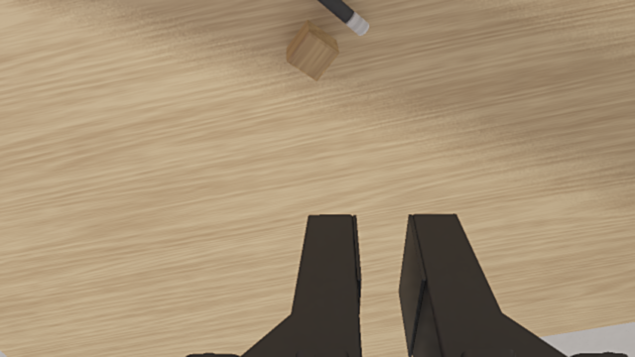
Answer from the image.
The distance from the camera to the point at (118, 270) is 406 mm.
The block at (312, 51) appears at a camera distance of 272 mm.
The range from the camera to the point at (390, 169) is 356 mm.
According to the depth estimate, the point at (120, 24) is 278 mm from the camera.
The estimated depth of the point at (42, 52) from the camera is 286 mm.
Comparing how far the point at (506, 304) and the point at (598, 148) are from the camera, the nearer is the point at (598, 148).
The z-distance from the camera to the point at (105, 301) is 430 mm.
